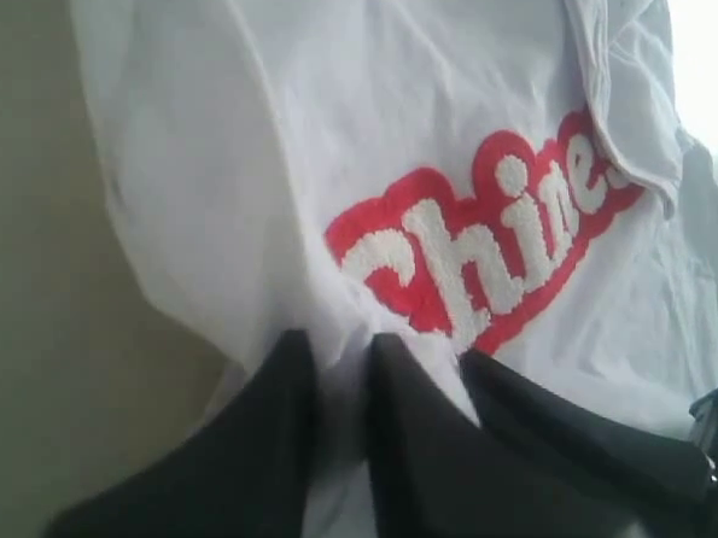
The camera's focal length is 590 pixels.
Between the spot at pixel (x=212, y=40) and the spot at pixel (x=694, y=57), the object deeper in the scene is the spot at pixel (x=694, y=57).
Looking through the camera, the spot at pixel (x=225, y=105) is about six inches away.
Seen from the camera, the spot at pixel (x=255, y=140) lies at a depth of six inches.
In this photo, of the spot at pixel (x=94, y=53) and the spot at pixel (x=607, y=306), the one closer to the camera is the spot at pixel (x=94, y=53).
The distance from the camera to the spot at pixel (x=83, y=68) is six inches.
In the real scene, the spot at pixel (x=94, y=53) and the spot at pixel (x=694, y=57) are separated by eighteen inches, point to point.
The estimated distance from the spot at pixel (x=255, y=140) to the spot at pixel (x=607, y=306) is nine inches.
